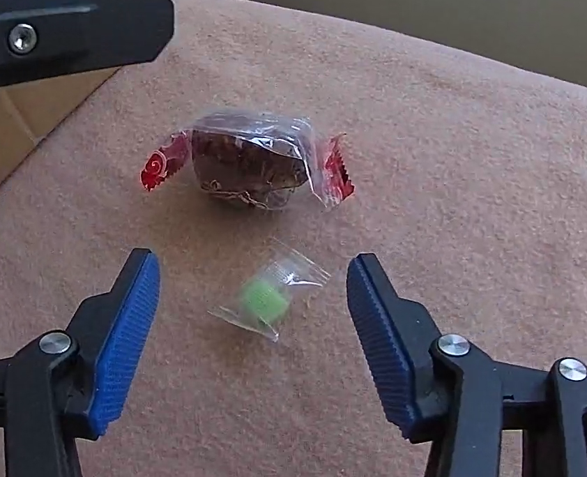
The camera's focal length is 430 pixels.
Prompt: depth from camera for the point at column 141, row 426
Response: About 13 centimetres.

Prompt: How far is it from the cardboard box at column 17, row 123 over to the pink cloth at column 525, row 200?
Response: About 24 centimetres.

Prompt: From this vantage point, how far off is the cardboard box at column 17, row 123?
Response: About 17 centimetres.

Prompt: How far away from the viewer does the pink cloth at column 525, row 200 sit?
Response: About 17 centimetres.

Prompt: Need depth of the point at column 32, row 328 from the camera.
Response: About 15 centimetres.

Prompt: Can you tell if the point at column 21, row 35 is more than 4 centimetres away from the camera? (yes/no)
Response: Yes.

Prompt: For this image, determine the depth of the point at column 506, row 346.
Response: About 14 centimetres.

